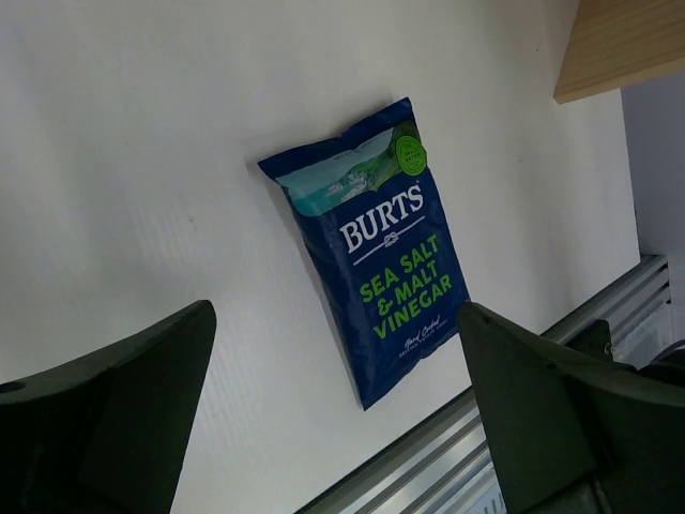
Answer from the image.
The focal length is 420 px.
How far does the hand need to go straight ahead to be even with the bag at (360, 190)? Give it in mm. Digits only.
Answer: 132
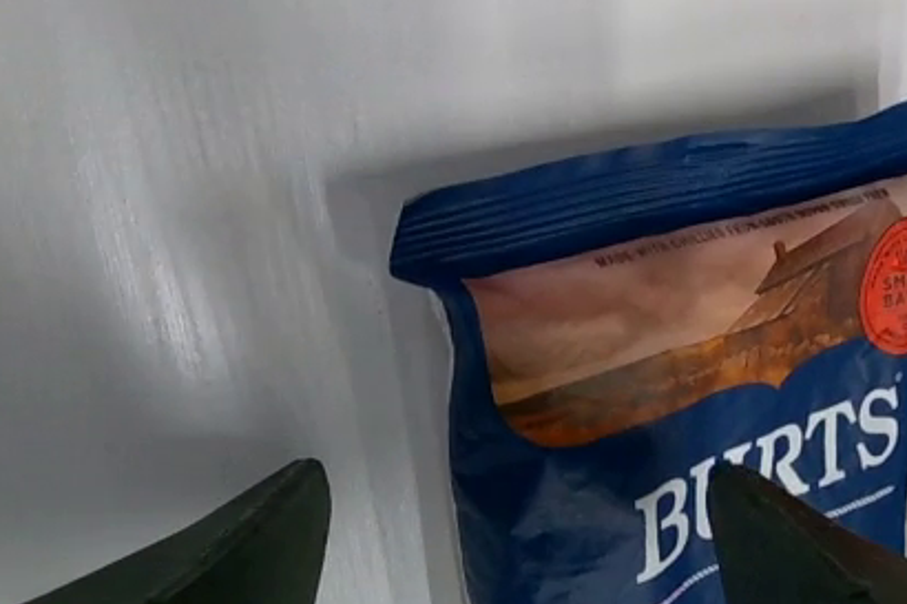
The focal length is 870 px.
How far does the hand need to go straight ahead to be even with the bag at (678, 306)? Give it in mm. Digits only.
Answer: 27
